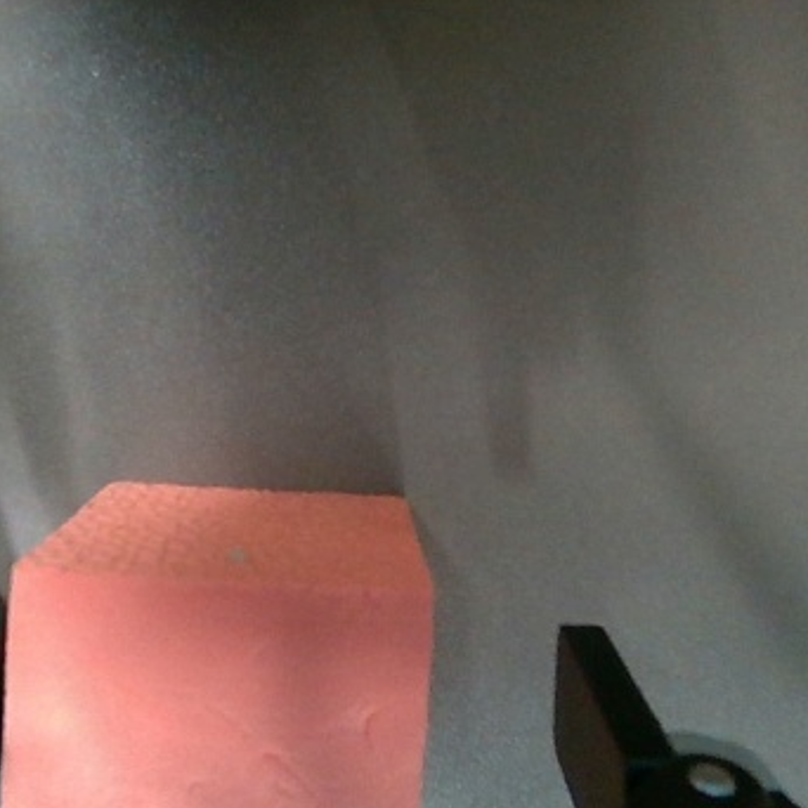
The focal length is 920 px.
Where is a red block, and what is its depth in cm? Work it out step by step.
Pixel: (220, 683)
Opposite edges: (6, 680), (429, 696)
Span in pixels = sqrt((429 - 6)^2 + (696 - 680)^2) = 423 px
Real span ≈ 5.9 cm
Distance = focal length * real span / span in pixels = 920 * 5.9 / 423 = 12.8 cm
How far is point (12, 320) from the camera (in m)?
0.183
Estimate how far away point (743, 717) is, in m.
0.189
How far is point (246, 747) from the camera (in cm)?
12.7
